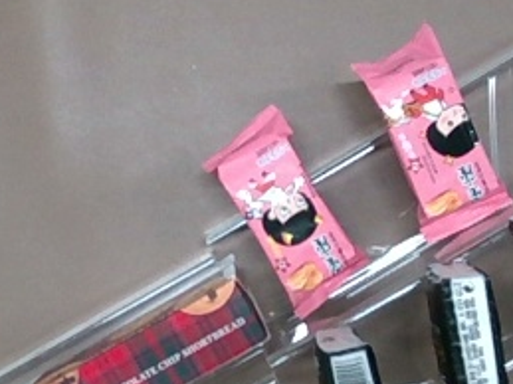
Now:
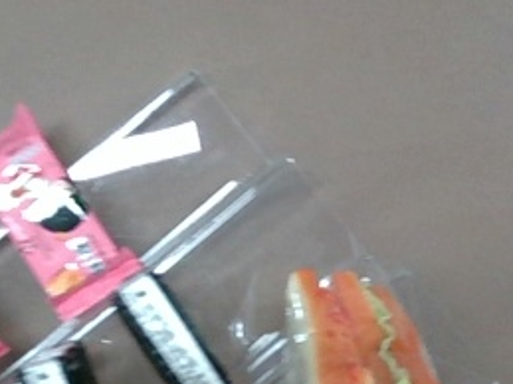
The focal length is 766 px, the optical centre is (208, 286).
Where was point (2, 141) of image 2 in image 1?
[403, 59]
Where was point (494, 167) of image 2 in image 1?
out of view
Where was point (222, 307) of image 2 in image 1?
out of view
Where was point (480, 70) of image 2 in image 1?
out of view
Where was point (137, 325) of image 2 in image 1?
out of view
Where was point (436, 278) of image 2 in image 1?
out of view
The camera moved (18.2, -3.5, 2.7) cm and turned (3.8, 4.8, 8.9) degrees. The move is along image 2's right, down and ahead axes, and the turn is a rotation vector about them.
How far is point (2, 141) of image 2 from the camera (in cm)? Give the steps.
Match in image 1: (403, 59)
Lens distortion: small
With the camera's turn undone = (403, 59) rotated by (-3.8, -4.8, -8.9) degrees = (301, 95)
Parallax in x = 301 - 2 = 299 px
Pixels from centre = 301 - 208 = 93 px
Depth = (focal length · move right - pixels from centre · move ahead) / parallax = (766 · 18.2 - 93 · 2.7) / 299 = (13941.2 - 251.1) / 299 = 13690.1 / 299 = 45.8 cm
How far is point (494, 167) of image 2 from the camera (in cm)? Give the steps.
Match in image 1: out of view, so can't triangulate
Depth ≈ 52.9 cm
